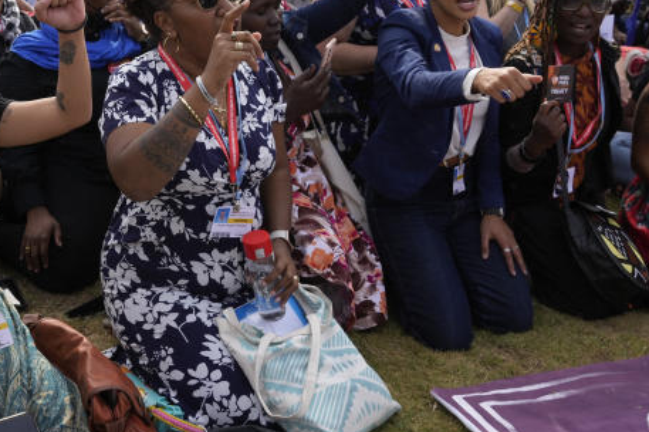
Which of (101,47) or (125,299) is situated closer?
(125,299)

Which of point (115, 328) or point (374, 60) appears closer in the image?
point (115, 328)

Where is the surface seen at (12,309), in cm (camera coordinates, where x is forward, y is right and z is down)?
(299, -112, 34)

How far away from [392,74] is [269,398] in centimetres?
152

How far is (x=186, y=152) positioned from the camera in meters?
2.89

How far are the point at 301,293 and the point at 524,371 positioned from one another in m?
1.18

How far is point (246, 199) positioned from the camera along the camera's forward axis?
137 inches

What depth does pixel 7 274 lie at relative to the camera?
4.53 metres

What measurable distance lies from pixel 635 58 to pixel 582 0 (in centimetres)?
184

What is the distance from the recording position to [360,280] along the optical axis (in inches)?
171

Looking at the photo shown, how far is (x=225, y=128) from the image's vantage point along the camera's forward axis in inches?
131

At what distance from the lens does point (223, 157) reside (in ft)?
10.8

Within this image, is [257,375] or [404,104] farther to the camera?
[404,104]

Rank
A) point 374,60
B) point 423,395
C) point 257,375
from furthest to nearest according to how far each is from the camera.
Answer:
point 374,60 > point 423,395 > point 257,375

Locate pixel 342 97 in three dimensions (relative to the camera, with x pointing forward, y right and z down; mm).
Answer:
(4692, 97, -650)

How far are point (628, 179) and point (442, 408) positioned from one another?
254 cm

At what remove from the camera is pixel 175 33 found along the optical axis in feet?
10.6

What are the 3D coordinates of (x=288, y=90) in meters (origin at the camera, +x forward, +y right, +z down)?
(4.02, -0.17, -0.59)

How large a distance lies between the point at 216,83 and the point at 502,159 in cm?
227

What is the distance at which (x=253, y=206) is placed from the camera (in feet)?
11.5

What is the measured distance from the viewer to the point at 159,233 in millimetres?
3368

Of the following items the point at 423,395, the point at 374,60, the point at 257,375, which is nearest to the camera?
the point at 257,375

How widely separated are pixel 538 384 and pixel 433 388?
45 centimetres
